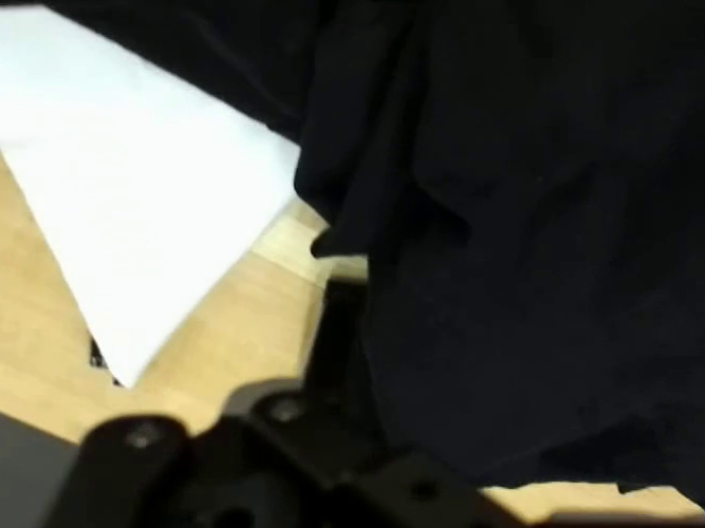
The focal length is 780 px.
Q: Is pixel <539, 406> less than 600 millimetres from the camera? Write 1 for yes and 0 for no.
A: 1
Q: Camera distance of the shirt near <624, 136>, in millimeters? A rough figure will do.
A: 266
Q: Checking: how far is pixel <126, 302> from my camera right now, in millimeters? A rough figure will do.
A: 398
Q: Would you say pixel <130, 342> is behind pixel <644, 525>, depth-wise, from the camera's view? Write 1 for yes and 0 for no.
A: 1
